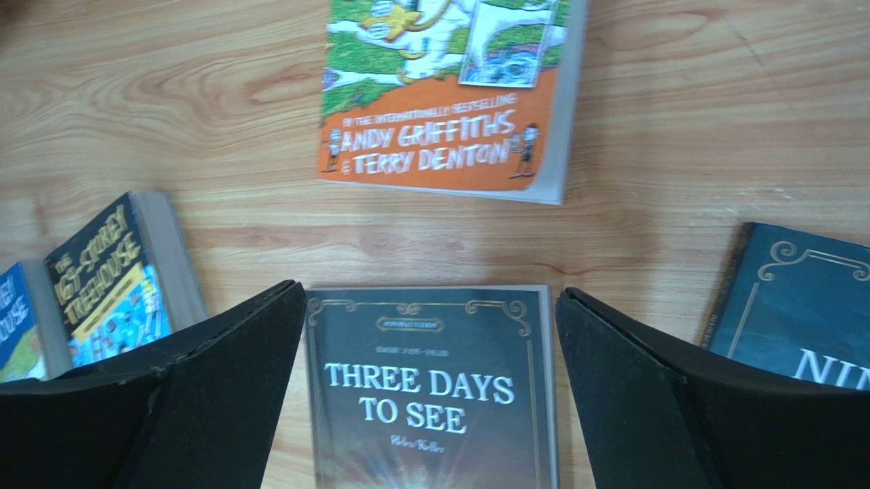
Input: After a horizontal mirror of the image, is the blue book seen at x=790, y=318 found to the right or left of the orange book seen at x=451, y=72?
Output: left
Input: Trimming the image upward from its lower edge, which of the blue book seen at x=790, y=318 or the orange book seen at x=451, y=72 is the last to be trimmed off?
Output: the orange book
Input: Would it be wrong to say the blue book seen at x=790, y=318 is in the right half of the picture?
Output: no
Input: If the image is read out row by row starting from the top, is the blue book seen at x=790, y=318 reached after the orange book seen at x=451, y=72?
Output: yes
